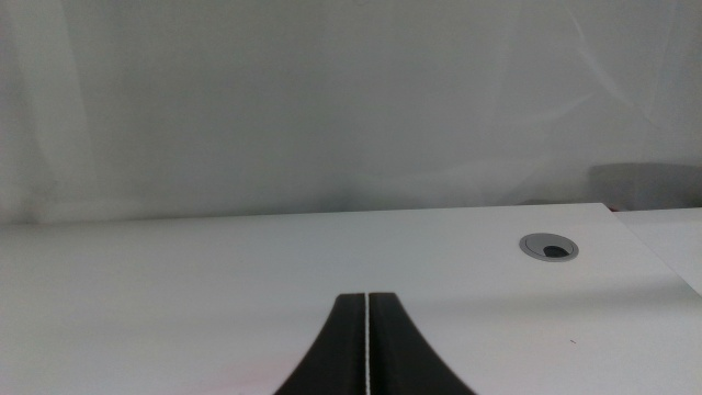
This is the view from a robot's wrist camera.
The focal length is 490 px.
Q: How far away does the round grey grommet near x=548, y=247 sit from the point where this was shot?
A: about 51.3 centimeters
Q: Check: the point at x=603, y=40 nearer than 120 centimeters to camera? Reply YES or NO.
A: YES
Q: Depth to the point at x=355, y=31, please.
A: about 53.2 centimeters
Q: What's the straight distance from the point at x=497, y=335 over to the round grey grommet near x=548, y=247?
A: about 16.2 centimeters
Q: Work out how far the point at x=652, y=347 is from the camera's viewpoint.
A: about 37.4 centimeters
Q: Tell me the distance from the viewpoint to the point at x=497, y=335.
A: about 39.2 centimeters
